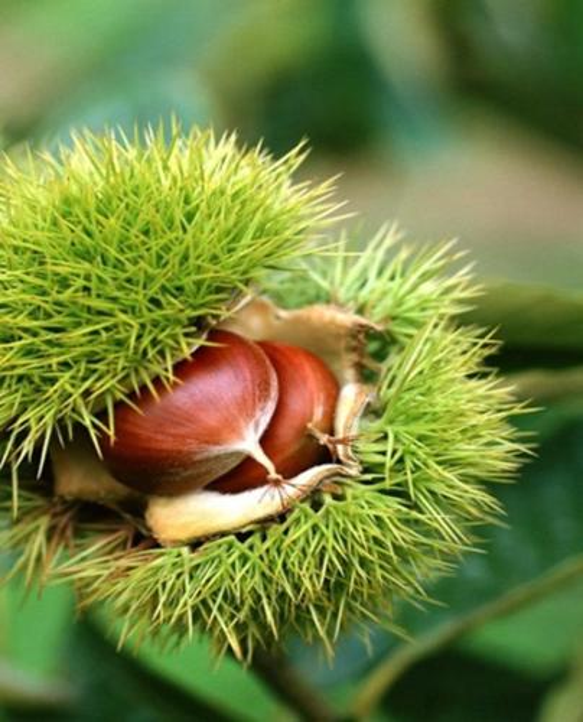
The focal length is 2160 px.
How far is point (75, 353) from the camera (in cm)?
31.8
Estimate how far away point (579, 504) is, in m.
0.401
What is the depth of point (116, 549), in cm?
33.6
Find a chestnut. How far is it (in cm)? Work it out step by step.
Location: (195, 419)
Edges: (117, 480), (269, 361)
Apparent size = sqrt((269 - 117)**2 + (480 - 361)**2) = 193 px
Actual size ~ 2.9 cm
Depth = focal length * actual size / apparent size = 2160 * 2.9 / 193 = 32.5 cm
